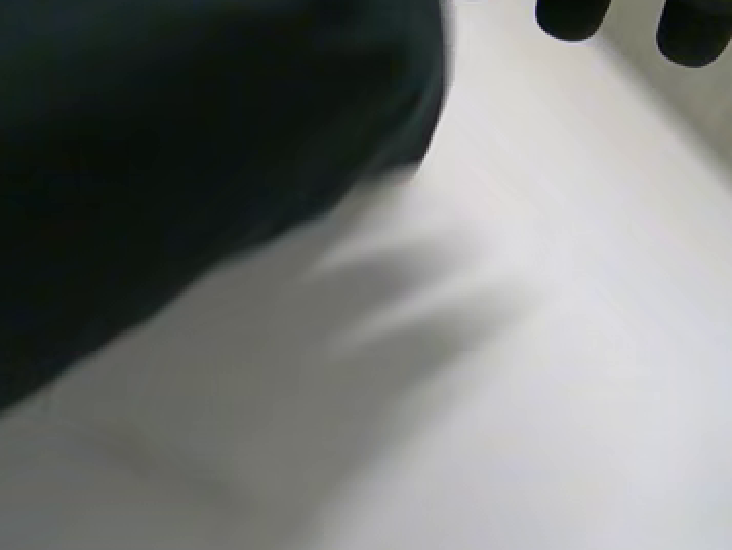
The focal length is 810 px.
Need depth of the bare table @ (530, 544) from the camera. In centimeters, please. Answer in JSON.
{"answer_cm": 20.4}
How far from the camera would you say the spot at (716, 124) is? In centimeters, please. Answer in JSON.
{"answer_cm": 56.4}
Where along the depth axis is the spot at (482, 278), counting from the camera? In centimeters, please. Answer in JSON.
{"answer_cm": 27.2}
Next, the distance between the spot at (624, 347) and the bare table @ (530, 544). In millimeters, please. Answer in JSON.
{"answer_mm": 117}
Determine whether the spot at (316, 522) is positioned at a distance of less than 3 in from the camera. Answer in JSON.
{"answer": false}
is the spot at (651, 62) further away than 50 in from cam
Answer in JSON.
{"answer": false}
